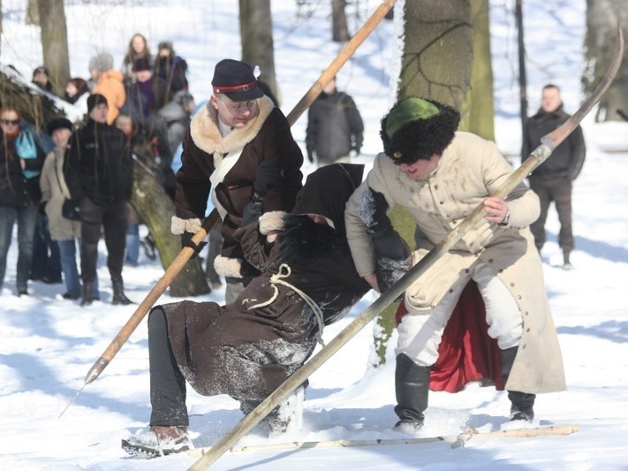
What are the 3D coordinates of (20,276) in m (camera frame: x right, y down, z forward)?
(-2.69, 0.37, 20.71)

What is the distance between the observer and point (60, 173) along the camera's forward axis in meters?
20.1

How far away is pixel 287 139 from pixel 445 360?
1.23 m

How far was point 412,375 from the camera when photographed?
31.9 feet

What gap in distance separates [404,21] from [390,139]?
443cm

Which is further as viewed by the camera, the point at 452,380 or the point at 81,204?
the point at 81,204

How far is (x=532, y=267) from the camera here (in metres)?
9.51

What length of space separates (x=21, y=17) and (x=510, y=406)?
5.59 metres

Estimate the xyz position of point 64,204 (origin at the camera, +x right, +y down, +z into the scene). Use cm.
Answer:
(-220, -27, 1997)

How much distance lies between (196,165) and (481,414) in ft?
6.32

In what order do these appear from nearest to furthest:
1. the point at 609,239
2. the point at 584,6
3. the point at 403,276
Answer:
1. the point at 403,276
2. the point at 609,239
3. the point at 584,6

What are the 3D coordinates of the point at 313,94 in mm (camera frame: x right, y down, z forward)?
(-4, -698, 11242)

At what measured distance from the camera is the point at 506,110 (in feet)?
146

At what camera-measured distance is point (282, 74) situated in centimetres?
4781

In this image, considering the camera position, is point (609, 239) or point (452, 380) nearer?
point (452, 380)

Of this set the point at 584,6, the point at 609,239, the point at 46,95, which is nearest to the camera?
the point at 46,95

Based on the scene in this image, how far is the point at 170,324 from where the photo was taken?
9575mm

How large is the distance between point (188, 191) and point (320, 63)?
40045mm

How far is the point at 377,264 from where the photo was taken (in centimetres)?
951

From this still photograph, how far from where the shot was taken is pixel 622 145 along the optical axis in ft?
119

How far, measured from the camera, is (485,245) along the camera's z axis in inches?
369

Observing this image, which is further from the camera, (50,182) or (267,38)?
(267,38)

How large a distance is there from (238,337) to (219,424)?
1.73 meters
